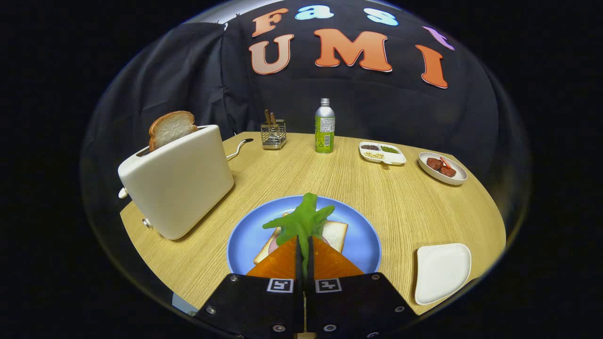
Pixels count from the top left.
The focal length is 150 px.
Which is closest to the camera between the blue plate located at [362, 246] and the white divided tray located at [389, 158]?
the blue plate
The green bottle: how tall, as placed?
approximately 19.3 cm
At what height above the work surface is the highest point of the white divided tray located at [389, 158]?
approximately 2.4 cm
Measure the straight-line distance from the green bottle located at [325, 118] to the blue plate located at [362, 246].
approximately 40.9 cm
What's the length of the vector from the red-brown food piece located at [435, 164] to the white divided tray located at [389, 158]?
approximately 17.5 cm
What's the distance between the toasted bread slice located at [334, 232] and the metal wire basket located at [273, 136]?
approximately 44.3 cm
